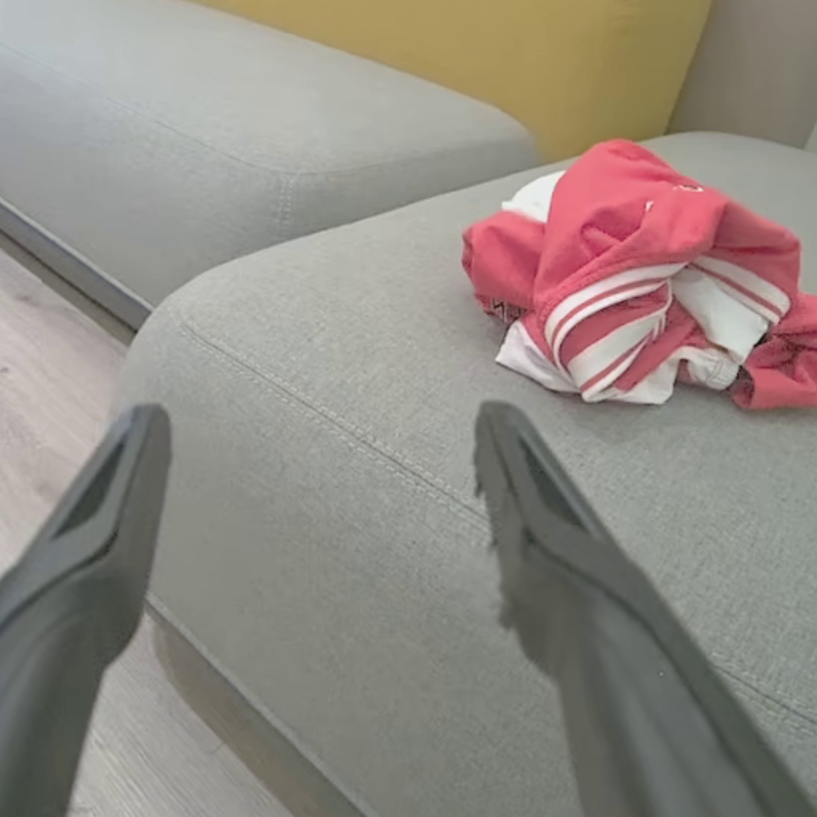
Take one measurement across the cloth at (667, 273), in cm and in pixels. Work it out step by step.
True size: about 18.8 cm
Edge pixels: (463, 265), (798, 279)
Size in pixels = sqrt((798 - 463)^2 + (279 - 265)^2) = 335 px
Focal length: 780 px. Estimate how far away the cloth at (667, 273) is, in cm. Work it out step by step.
Distance = focal length * true size / size in pixels = 780 * 18.8 / 335 = 43.8 cm
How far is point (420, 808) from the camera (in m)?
0.428
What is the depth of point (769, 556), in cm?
36.8
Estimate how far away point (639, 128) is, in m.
1.245
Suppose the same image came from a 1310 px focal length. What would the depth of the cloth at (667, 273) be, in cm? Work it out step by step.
Distance = focal length * true size / size in pixels = 1310 * 18.8 / 335 = 73.5 cm
